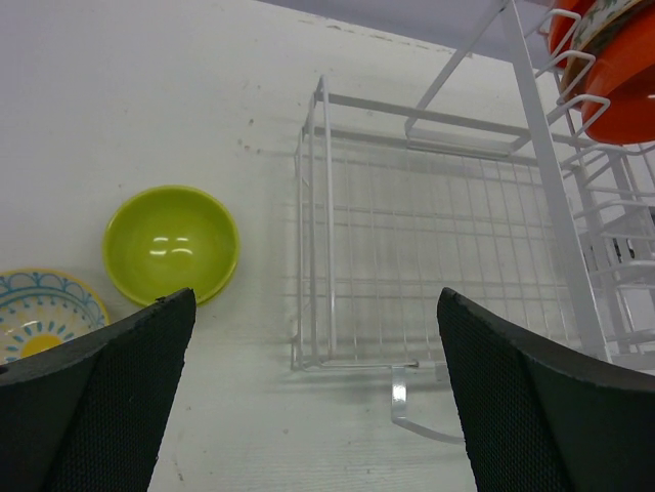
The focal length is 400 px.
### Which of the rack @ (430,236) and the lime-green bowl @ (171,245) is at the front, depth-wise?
lime-green bowl

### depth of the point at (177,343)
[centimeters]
13.3

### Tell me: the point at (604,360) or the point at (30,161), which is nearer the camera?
point at (604,360)

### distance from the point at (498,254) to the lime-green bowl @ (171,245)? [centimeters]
39.8

